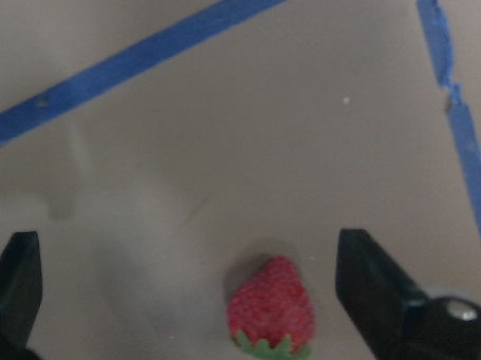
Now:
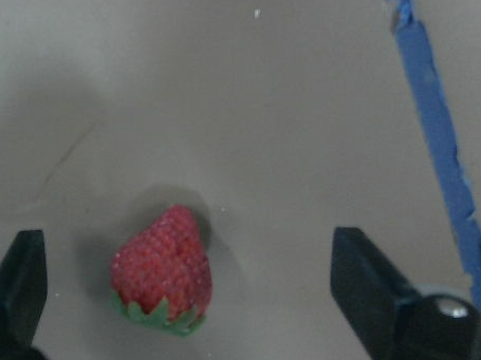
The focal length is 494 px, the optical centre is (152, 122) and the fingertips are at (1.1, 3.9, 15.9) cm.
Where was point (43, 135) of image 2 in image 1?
[175, 200]
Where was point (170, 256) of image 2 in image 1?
[288, 301]
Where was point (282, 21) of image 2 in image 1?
[364, 106]
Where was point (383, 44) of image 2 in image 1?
[438, 122]
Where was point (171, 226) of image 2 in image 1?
[282, 274]
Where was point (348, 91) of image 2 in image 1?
[412, 158]
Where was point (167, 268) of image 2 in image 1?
[287, 311]
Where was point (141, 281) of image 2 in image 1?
[264, 322]
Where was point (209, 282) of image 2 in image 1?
[314, 318]
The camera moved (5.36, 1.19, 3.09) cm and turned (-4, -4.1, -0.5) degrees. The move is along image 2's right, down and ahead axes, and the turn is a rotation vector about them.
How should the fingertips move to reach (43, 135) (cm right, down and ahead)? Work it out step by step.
In image 1: (175, 200)
Lens distortion: small
Without the rotation = (175, 200) rotated by (4, 4.1, 0.5) degrees = (210, 166)
Parallax in x = 210 − 43 = 167 px
Pixels from centre = 210 − 152 = 58 px
Depth = (focal length × move right − pixels from centre × move ahead) / parallax = (494 × 5.36 − 58 × 3.09) / 167 = (2647.84 − 179.22) / 167 = 2468.62 / 167 = 14.8 cm
Right of the camera = (x − centre x) × depth / focal length = (43 − 152) × 14.8 / 494 = -3.3 cm
Down from the camera = (y − centre y) × depth / focal length = (135 − 122) × 14.8 / 494 = 0.4 cm
Offset = (right, down, depth) − fingertips = (-3.3, 0.4, 14.8) − (1.1, 3.9, 15.9) = (-4.4, -3.5, -1.1) cm
Is that point where the fingertips would close? no
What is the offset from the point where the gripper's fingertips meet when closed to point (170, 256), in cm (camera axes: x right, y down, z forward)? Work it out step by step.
In image 1: (288, 301)
Lens distortion: small
Without the rotation = (288, 301) rotated by (4, 4.1, 0.5) degrees = (322, 268)
Parallax in x = 322 − 170 = 152 px
Pixels from centre = 322 − 152 = 170 px
Depth = (focal length × move right − pixels from centre × move ahead) / parallax = (494 × 5.36 − 170 × 3.09) / 152 = (2647.84 − 525.3) / 152 = 2122.54 / 152 = 14.0 cm
Right of the camera = (x − centre x) × depth / focal length = (170 − 152) × 14.0 / 494 = 0.5 cm
Down from the camera = (y − centre y) × depth / focal length = (256 − 122) × 14.0 / 494 = 3.8 cm
Offset = (right, down, depth) − fingertips = (0.5, 3.8, 14.0) − (1.1, 3.9, 15.9) = (-0.6, -0.1, -1.9) cm
Is that point where the fingertips would close? yes
